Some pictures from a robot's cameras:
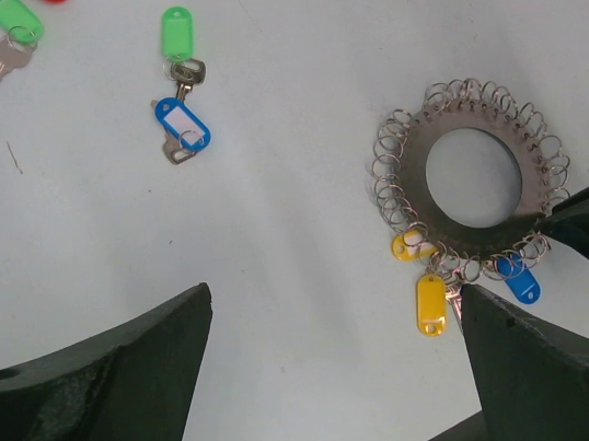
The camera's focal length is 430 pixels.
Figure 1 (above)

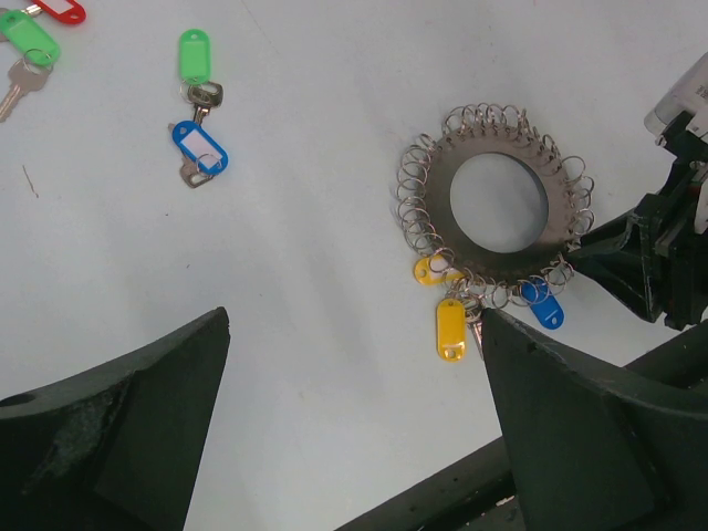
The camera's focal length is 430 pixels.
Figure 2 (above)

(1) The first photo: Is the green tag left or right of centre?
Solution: left
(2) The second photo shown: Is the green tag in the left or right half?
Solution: left
